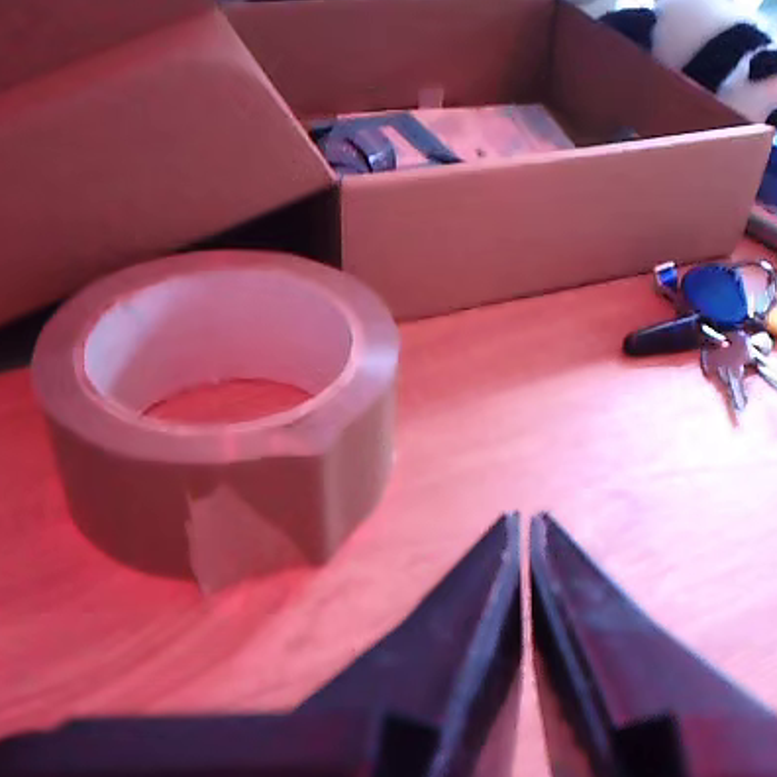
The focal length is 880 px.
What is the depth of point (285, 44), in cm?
48.4
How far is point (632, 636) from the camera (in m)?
0.093
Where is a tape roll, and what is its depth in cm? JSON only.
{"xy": [212, 503], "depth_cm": 23.9}
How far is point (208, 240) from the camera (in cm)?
32.2
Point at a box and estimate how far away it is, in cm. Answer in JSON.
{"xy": [448, 238], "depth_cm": 35.4}
